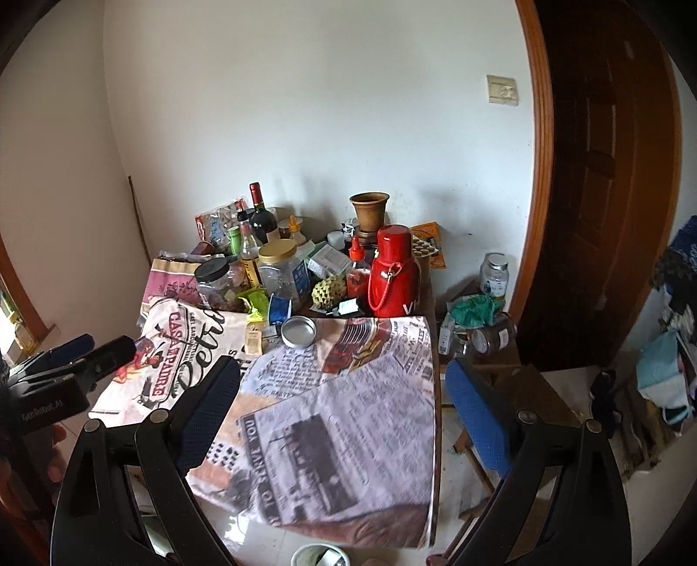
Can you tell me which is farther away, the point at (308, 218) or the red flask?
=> the point at (308, 218)
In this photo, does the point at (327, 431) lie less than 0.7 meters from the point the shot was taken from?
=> yep
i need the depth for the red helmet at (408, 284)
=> no red helmet visible
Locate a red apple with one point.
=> no red apple in view
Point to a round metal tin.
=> (299, 332)
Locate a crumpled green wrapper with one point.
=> (257, 301)
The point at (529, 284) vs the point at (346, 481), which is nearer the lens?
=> the point at (346, 481)
